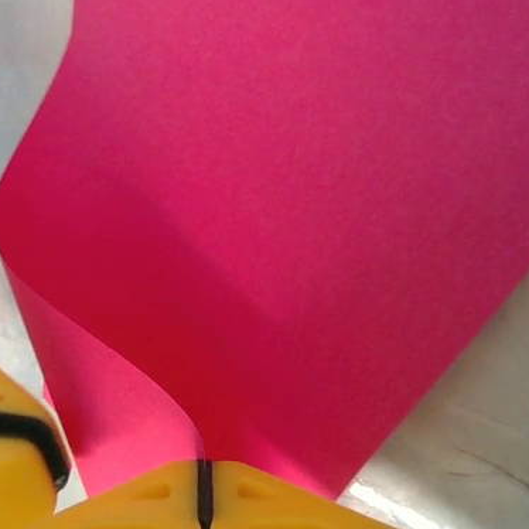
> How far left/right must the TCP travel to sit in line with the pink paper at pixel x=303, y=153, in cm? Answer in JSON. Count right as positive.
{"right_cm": 1.4}
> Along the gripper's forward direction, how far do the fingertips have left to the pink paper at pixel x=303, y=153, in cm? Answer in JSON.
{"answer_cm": 1.5}
